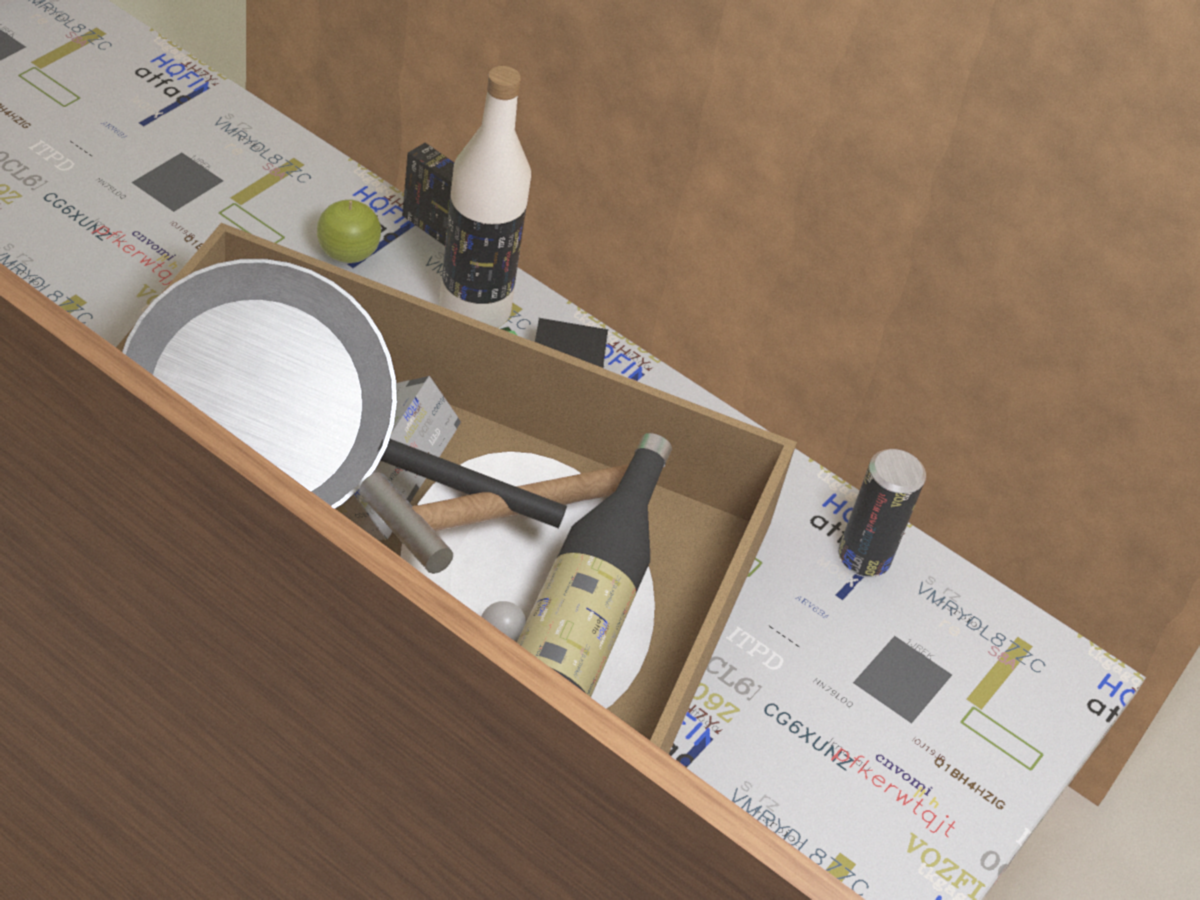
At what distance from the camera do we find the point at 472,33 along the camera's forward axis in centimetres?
241.0

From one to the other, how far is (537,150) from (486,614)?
95.7 centimetres

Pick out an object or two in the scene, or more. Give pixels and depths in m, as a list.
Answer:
- pan (295, 378): 1.732 m
- can (881, 512): 1.792 m

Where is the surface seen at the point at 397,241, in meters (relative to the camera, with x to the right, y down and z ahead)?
(-0.218, -0.224, 2.087)

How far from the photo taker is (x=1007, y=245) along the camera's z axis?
6.780ft

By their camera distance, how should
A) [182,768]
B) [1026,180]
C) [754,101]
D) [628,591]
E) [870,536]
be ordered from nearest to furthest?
[182,768]
[628,591]
[870,536]
[1026,180]
[754,101]

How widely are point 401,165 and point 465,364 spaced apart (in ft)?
2.710

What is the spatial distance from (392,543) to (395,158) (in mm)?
968

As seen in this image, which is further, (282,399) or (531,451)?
(531,451)

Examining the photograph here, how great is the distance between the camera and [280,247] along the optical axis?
6.174ft

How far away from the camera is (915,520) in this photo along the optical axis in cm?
238.7

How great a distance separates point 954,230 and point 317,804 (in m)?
1.048

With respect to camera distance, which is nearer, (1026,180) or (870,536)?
(870,536)

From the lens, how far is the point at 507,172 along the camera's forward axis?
186.9 cm

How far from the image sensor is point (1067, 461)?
2.180 metres

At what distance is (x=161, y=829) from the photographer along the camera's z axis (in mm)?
1604

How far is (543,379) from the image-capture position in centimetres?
186.1

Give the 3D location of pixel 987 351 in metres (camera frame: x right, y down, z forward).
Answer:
(0.432, -0.110, 2.165)
